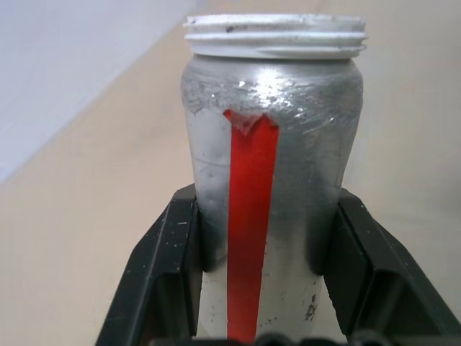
Input: What would a ruler say the lid is, lengthwise in cm?
Output: roughly 4 cm
Input: Report the depth value at the lid. I need it in cm.
Output: roughly 5 cm
Input: Report the depth value at the lidless silvery red-striped jar. I need it in cm.
Output: roughly 6 cm
